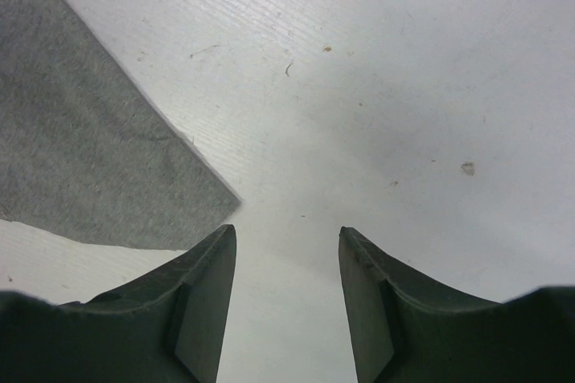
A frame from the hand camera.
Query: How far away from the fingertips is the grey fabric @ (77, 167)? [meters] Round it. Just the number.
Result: 0.20
